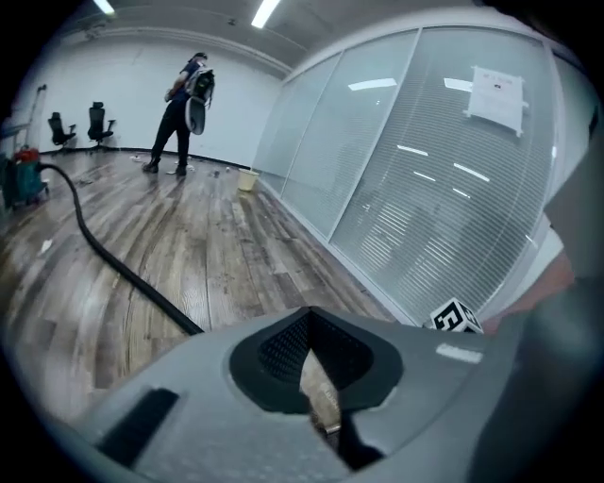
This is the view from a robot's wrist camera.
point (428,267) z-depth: 64.4 centimeters.
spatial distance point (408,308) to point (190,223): 143.9 centimeters.
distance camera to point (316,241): 125.0 centimeters.
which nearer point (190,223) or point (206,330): Point (206,330).
